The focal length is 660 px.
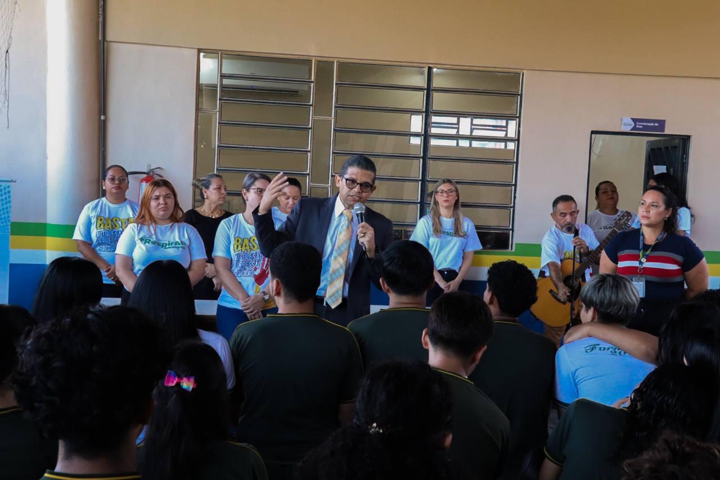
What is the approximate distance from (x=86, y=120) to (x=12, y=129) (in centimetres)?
66

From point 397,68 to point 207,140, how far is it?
6.39ft

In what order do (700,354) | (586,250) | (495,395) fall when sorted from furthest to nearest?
(586,250) > (495,395) > (700,354)

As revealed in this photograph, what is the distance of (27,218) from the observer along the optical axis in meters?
5.79

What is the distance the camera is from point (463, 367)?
2.11 metres

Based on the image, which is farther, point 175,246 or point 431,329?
point 175,246

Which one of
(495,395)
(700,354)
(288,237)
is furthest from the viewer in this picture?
(288,237)

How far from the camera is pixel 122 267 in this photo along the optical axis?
4129 mm

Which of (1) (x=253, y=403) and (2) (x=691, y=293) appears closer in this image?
(1) (x=253, y=403)

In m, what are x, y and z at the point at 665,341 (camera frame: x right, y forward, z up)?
(1.02, 2.18, -0.34)

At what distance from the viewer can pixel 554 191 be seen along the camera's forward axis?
21.4 ft

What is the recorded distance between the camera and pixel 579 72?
6.46 meters

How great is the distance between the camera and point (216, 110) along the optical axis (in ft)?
20.2

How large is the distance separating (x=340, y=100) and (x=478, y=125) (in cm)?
141

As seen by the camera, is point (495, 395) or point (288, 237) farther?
point (288, 237)

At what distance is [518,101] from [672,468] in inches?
227

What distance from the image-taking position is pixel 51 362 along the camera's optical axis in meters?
1.19

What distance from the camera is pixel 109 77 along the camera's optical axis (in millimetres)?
5895

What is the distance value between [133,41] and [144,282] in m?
4.13

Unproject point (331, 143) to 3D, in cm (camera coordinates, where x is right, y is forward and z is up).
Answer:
(-28, 636, 93)

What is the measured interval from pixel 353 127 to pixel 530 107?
5.73 ft

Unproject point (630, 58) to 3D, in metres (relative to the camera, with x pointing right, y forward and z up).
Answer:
(2.67, 6.47, 1.79)

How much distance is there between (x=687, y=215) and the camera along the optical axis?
5973 millimetres
